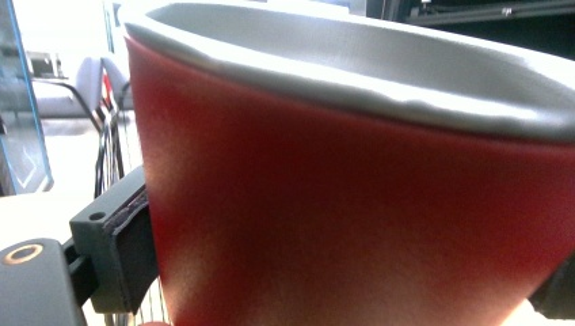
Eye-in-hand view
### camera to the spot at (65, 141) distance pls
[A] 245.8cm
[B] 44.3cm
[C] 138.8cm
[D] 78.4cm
[A] 245.8cm

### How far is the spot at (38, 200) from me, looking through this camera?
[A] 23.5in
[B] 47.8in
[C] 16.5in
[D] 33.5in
[C] 16.5in

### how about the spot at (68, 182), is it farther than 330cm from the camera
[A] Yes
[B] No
[B] No

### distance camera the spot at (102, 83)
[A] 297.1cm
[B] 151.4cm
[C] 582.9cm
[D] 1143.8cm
[A] 297.1cm

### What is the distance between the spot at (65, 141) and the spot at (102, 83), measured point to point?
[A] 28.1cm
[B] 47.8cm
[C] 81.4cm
[C] 81.4cm

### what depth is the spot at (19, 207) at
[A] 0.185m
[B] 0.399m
[B] 0.399m

